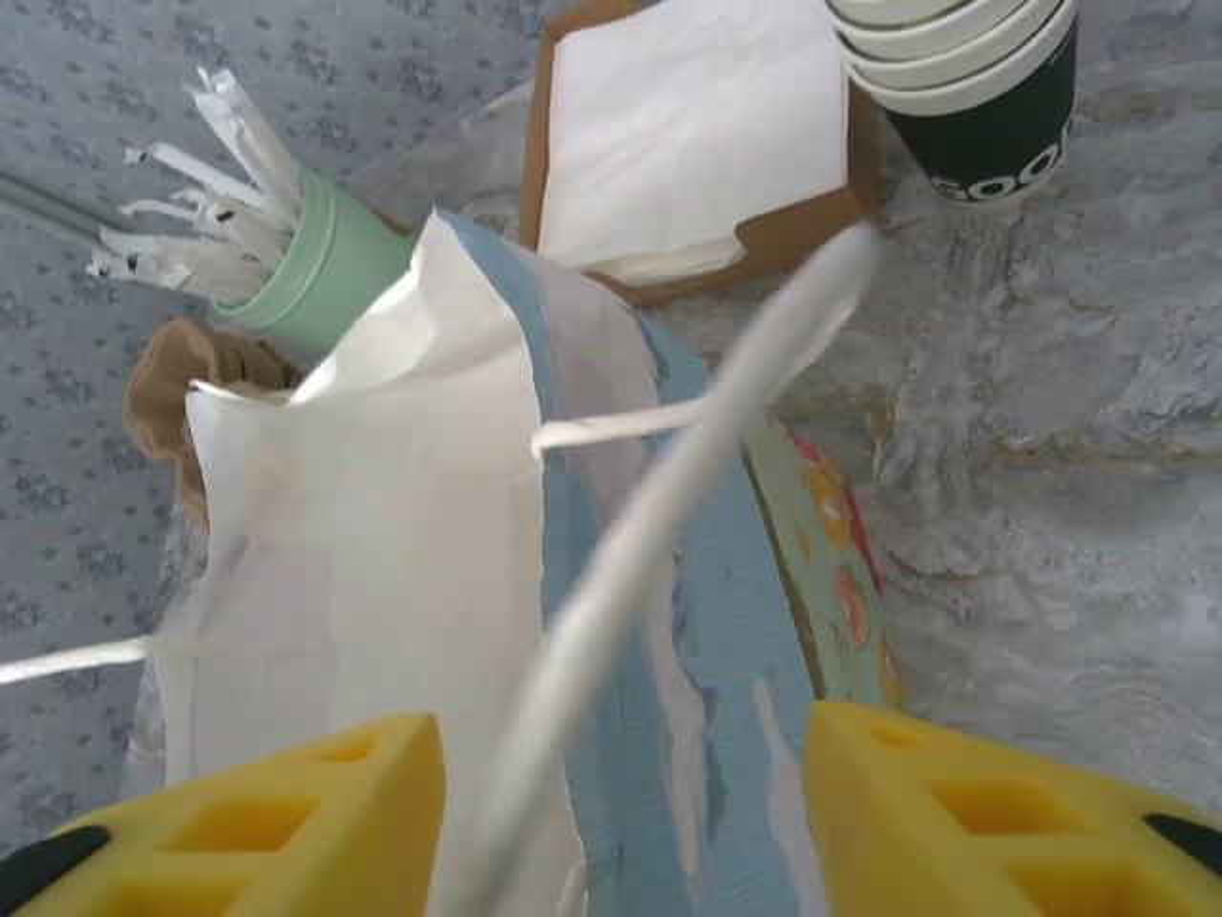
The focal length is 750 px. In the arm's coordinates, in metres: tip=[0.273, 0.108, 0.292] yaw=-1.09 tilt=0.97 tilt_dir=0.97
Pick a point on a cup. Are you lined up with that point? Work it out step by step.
Cup: at (986, 134)
Going straight down, the gripper lands at: (1003, 741)
Error right in the image ≈ 0.050 m, after correcting for the viewing angle (in raw pixels, the point is left of the landing spot)
Error up in the image ≈ 0.231 m
Image right, in the arm's axes = (cos(yaw), sin(yaw)) = (cos(-1.09), sin(-1.09)) = (0.462, -0.887)
Image up, in the arm's axes = (-sin(yaw), cos(yaw)) = (0.887, 0.462)
Move = error right × image right + error up × image up = 0.050 × (0.462, -0.887) + 0.231 × (0.887, 0.462) = (0.228, 0.062) m
New position = tip + move = (0.273, 0.108) + (0.228, 0.062) = (0.501, 0.170) m
Distance to move = √(0.228² + 0.062²) = 0.236 m
Lined up (within 0.02 m)? 0.236 ≥ 0.02, so no
